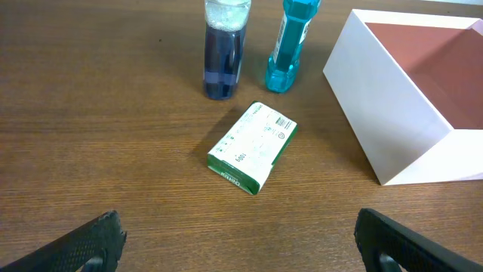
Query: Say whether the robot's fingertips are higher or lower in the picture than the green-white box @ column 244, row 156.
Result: The robot's fingertips are lower in the picture.
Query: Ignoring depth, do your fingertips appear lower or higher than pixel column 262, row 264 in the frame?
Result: The fingertips are higher in the frame.
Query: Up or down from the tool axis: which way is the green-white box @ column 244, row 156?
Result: Move the gripper down.
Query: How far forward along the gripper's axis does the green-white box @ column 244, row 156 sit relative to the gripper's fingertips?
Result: The green-white box @ column 244, row 156 is 4.9 inches ahead.
